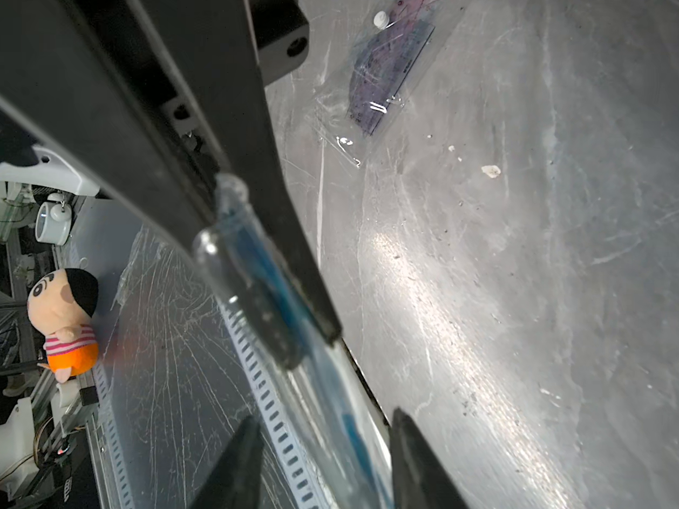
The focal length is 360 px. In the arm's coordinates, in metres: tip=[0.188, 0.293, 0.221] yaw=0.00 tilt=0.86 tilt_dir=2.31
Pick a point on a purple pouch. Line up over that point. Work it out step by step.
Purple pouch: pixel (387, 65)
Where the gripper would land: (497, 338)
Offset right in the image ≈ -0.078 m
Offset up in the image ≈ 0.219 m
Image right, in the arm's axes = (cos(yaw), sin(yaw)) = (cos(0.00), sin(0.00)) = (1.000, 0.000)
Image up, in the arm's axes = (-sin(yaw), cos(yaw)) = (0.000, 1.000)
Move = offset right × image right + offset up × image up = -0.078 × (1.000, 0.000) + 0.219 × (0.000, 1.000) = (-0.078, 0.219) m
Goal = tip + move = (0.188, 0.293) + (-0.078, 0.219) = (0.110, 0.512) m
Distance to move = √((-0.078)² + 0.219²) = 0.232 m
Lined up already (within 0.02 m)? 0.232 ≥ 0.02, so no
